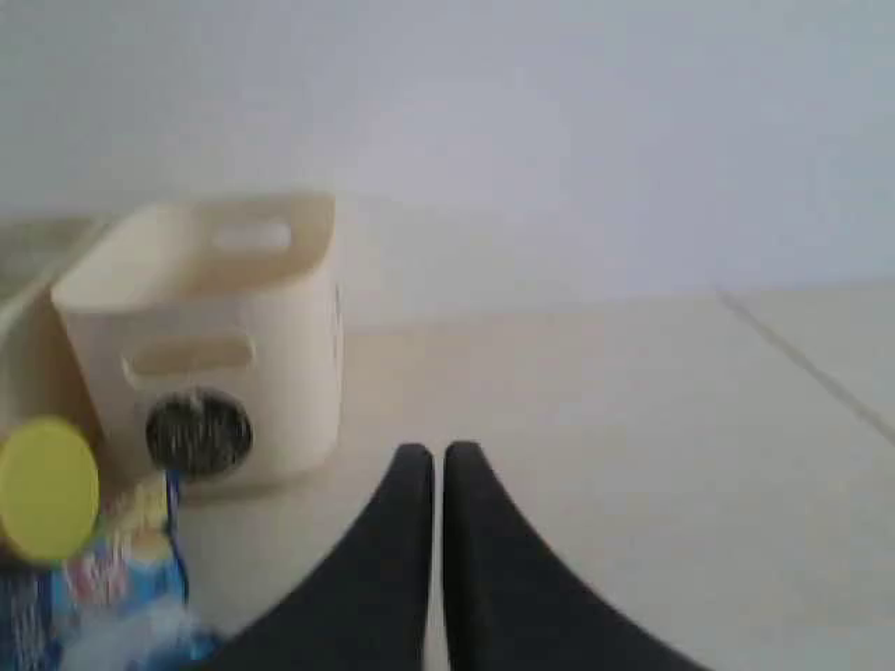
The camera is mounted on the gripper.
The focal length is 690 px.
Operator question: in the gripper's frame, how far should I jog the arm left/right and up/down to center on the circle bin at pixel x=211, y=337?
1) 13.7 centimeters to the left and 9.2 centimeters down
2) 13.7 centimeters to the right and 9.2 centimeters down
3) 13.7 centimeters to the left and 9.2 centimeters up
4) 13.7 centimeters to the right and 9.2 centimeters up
1

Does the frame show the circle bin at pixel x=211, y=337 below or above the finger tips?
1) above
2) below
1

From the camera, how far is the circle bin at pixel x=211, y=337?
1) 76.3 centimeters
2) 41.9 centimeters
2

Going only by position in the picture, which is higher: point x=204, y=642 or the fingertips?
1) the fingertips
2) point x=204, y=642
1

